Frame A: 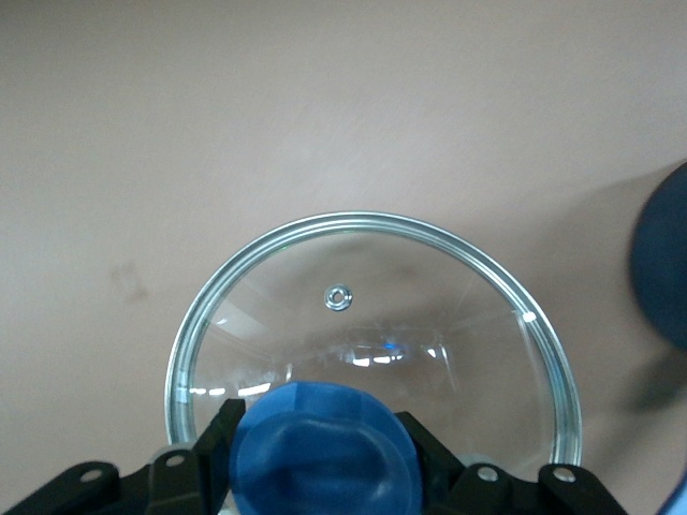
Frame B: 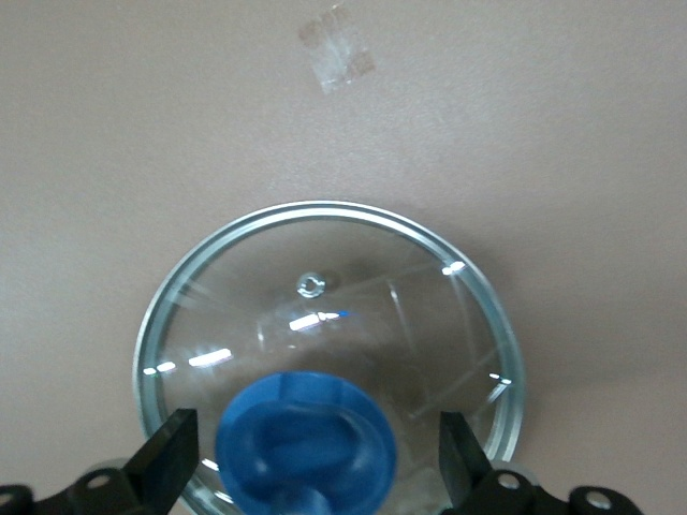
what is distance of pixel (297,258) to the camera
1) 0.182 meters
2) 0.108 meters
1)

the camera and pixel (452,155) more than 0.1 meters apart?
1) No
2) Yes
2)

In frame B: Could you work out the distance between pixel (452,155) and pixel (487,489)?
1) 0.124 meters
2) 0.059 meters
1)

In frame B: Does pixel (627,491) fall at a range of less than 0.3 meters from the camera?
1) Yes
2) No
1)

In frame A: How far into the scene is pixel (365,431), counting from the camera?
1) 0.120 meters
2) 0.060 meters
1)

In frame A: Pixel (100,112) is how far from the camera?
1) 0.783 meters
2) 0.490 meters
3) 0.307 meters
3)

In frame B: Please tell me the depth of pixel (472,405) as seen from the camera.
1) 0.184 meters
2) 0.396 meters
1)

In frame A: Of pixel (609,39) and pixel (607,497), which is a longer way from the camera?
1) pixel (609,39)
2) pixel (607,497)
1)

